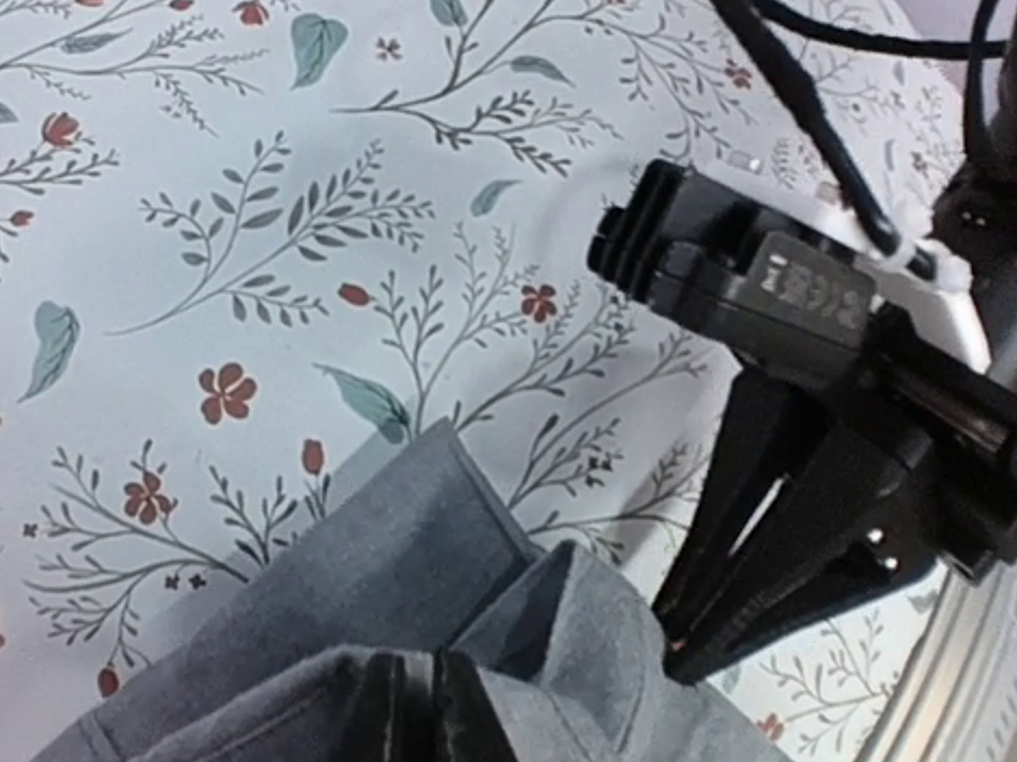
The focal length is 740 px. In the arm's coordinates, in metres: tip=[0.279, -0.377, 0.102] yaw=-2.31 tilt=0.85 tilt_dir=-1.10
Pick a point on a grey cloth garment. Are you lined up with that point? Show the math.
Grey cloth garment: pixel (375, 596)
Where the gripper would land if lowered vertically: (284, 619)
Error right in the image ≈ 0.024 m
Error up in the image ≈ 0.006 m
Image right, in the arm's axes = (cos(yaw), sin(yaw)) = (cos(-2.31), sin(-2.31)) = (-0.674, -0.739)
Image up, in the arm's axes = (-sin(yaw), cos(yaw)) = (0.739, -0.674)
Move = error right × image right + error up × image up = 0.024 × (-0.674, -0.739) + 0.006 × (0.739, -0.674) = (-0.012, -0.022) m
Target = tip + move = (0.279, -0.377) + (-0.012, -0.022) = (0.267, -0.399) m
Length of the move = √((-0.012)² + (-0.022)²) = 0.025 m
Lined up (within 0.02 m)? 0.025 ≥ 0.02, so no
